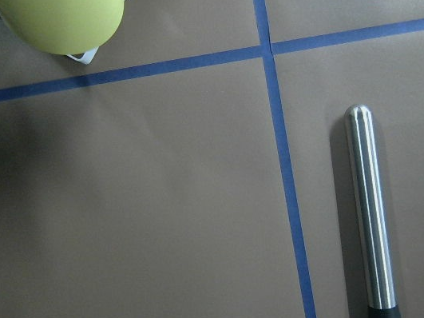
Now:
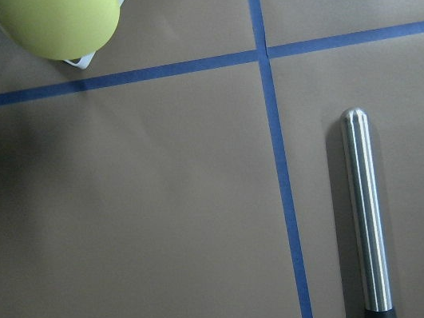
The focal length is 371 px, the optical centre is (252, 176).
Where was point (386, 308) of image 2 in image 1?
[390, 306]
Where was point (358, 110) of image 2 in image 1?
[362, 107]
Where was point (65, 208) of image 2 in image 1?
[67, 204]
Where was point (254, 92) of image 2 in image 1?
[258, 88]
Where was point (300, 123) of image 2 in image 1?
[304, 120]
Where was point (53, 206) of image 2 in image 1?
[55, 202]
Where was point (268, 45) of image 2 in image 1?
[272, 41]
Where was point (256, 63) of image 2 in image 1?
[260, 59]
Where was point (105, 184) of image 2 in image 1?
[108, 181]
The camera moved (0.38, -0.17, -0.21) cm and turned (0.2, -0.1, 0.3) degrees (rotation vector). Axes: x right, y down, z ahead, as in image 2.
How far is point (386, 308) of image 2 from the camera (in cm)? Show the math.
In image 1: (390, 306)
Lens distortion: small
Corrected for the turn = (390, 306) rotated by (-0.2, 0.1, -0.3) degrees = (392, 307)
Parallax in x = 392 - 386 = 6 px, too small to triangulate
Depth: about 31.6 cm
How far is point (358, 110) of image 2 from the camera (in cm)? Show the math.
In image 1: (362, 107)
Lens distortion: small
Corrected for the turn = (362, 107) rotated by (-0.2, 0.1, -0.3) degrees = (362, 108)
Parallax in x = 362 - 358 = 4 px, too small to triangulate
Depth: about 31.2 cm
